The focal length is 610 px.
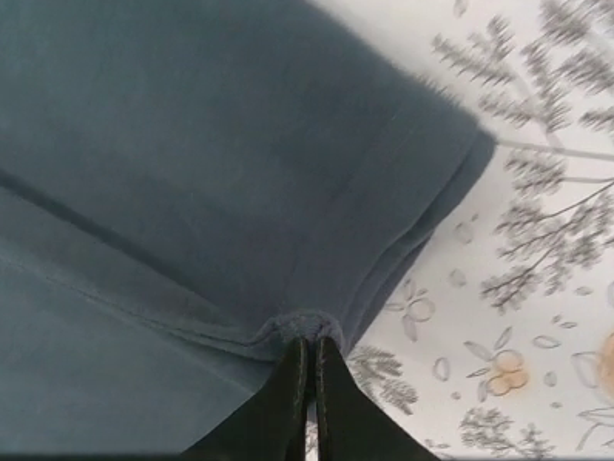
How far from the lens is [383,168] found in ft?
0.596

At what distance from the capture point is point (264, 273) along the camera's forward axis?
7.51 inches

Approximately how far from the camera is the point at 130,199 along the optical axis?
0.614 feet

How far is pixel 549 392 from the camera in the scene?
208 millimetres

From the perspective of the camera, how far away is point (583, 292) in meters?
0.197

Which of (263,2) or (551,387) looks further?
(551,387)

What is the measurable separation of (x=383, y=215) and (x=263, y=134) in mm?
43

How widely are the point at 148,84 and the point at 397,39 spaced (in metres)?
0.072

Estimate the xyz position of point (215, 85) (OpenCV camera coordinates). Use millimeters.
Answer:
(-26, -41, 177)

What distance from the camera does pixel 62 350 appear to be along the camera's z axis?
0.202m

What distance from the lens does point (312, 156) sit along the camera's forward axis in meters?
0.182

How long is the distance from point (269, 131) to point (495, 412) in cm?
12.6

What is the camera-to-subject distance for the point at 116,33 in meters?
0.173

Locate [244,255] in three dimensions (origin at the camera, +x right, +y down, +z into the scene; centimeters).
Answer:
(-1.9, 0.8, 19.0)

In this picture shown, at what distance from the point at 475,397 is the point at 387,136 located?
0.322ft

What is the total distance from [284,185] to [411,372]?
79 mm

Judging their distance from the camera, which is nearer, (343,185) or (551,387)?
(343,185)

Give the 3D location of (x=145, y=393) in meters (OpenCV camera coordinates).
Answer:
(-0.055, 0.056, 0.205)

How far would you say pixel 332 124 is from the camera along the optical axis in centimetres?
17.9

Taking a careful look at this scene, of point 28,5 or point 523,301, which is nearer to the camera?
point 28,5

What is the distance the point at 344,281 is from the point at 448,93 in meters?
0.064
